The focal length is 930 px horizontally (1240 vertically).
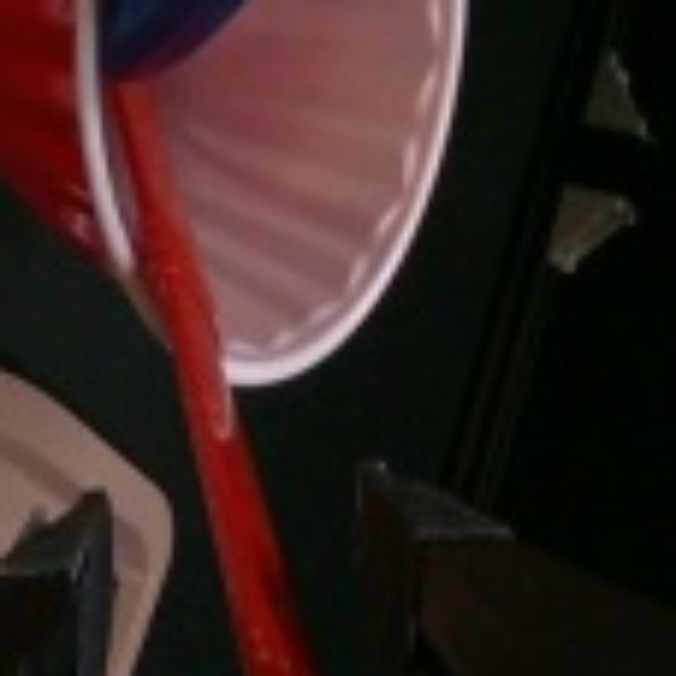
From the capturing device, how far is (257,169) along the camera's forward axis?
0.23 metres

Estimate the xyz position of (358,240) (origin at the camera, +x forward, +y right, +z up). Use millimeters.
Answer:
(213, 4, 16)

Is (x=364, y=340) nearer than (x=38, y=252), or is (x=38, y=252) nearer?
(x=38, y=252)

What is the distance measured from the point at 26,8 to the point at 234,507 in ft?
0.27

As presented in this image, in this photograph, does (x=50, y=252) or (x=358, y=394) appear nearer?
(x=50, y=252)

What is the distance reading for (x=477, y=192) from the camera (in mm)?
433

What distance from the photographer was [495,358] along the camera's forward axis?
0.46 meters

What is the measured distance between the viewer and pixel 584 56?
0.47m

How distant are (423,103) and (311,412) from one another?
171 millimetres

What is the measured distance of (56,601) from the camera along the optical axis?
0.10 m

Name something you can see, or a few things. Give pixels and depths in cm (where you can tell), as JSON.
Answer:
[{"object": "red knife", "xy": [210, 459]}, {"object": "red cup", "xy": [329, 109], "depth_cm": 22.3}]

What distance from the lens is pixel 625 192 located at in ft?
1.56

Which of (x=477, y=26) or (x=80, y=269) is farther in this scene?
(x=477, y=26)

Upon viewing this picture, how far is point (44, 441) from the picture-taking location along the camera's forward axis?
25.8cm

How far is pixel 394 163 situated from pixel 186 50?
9.0 cm

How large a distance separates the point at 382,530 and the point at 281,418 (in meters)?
0.23

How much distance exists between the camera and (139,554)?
284mm

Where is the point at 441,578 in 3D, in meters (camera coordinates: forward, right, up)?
(0.110, 0.012, -0.021)
